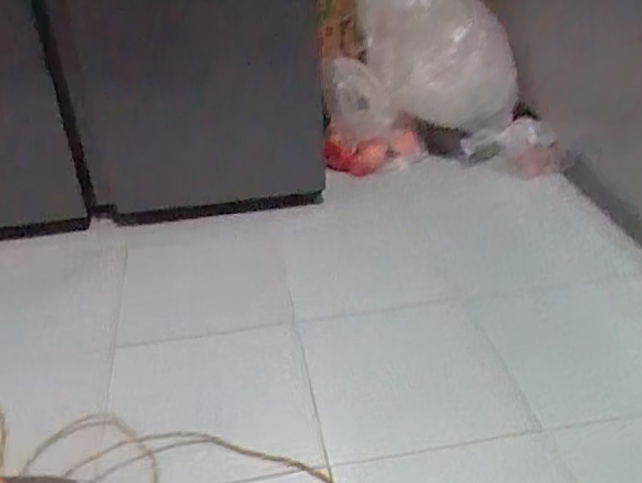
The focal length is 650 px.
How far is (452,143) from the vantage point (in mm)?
1598

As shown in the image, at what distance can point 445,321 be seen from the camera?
3.899 ft

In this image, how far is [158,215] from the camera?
137.4 cm

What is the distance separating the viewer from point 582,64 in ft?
4.888

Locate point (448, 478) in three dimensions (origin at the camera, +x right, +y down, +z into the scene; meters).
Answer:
(0.188, 0.347, 0.949)

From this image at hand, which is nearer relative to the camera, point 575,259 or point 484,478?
point 484,478

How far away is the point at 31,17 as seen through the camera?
3.575ft

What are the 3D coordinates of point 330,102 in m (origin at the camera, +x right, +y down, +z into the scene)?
(0.022, -0.328, 1.523)

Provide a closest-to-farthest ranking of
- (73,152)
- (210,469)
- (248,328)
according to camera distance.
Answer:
1. (210,469)
2. (248,328)
3. (73,152)

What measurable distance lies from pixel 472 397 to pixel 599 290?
1.018 feet

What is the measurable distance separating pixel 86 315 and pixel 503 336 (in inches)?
30.33

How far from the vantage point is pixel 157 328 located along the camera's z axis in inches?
44.67

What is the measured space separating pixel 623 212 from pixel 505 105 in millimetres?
391

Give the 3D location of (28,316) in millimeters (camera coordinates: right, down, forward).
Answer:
(-550, 140, 1215)

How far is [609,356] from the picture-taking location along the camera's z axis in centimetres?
119.5

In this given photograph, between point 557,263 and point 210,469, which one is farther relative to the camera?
point 557,263

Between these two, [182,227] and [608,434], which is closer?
[608,434]

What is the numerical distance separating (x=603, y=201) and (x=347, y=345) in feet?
2.707

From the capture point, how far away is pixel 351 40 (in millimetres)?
1600

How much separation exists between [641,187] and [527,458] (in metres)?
0.866

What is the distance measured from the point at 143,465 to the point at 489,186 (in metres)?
1.066

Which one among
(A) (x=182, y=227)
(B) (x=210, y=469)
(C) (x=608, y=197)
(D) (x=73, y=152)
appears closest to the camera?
(B) (x=210, y=469)

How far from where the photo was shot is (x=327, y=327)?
3.752 ft
